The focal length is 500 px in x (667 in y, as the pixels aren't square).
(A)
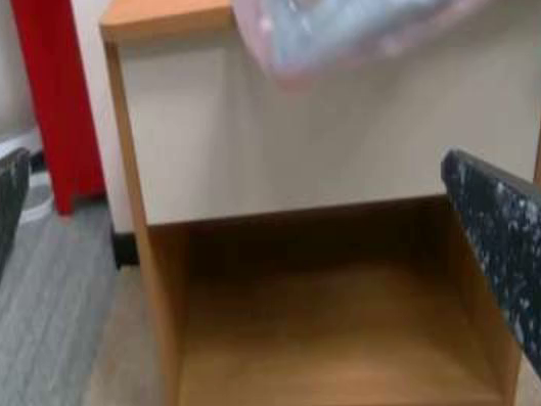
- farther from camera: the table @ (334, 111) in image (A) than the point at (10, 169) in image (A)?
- Yes.
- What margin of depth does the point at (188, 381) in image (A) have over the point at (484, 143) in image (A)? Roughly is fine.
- 16 cm.
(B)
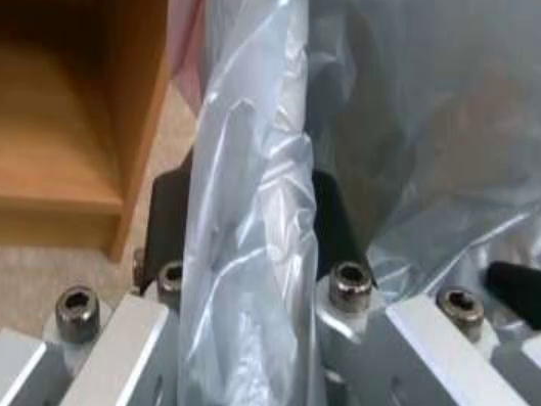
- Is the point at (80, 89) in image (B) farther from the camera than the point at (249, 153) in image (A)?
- Yes.
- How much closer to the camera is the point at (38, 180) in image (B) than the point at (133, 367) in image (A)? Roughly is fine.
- 28 cm.
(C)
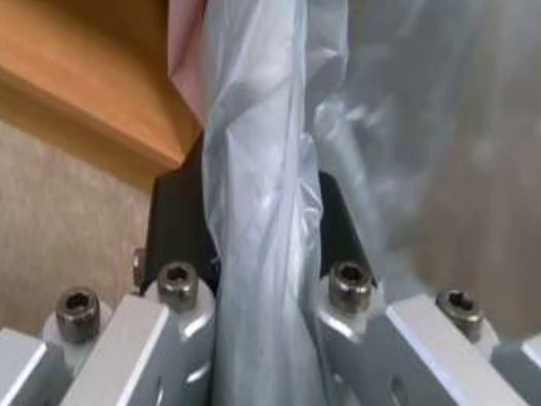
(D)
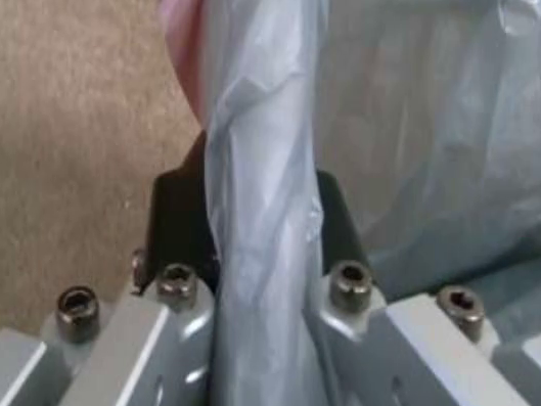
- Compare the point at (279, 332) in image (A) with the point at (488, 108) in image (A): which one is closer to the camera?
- The point at (488, 108) in image (A).
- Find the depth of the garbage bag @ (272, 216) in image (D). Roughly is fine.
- 10 cm.
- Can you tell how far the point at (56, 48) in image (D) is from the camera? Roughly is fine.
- 37 cm.
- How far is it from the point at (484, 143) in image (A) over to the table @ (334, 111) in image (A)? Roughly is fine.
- 14 cm.
